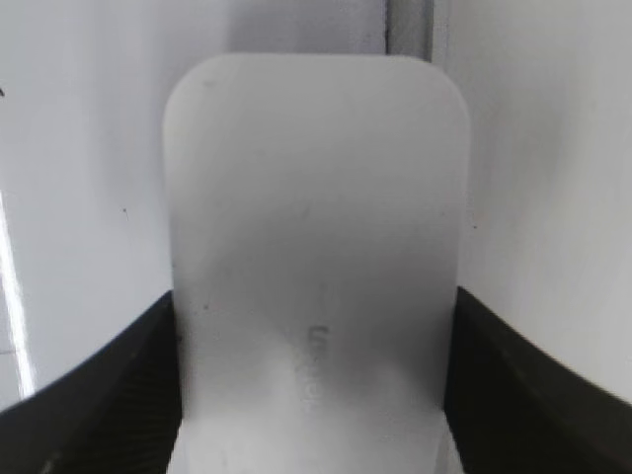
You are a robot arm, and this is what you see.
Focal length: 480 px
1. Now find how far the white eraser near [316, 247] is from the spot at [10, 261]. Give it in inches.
4.4
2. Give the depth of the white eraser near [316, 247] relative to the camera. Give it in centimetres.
10.1
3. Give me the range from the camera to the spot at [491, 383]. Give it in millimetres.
86
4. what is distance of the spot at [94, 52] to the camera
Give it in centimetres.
14.3
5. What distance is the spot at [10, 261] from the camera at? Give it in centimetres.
15.5
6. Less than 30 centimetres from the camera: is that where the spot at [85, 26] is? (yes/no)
yes
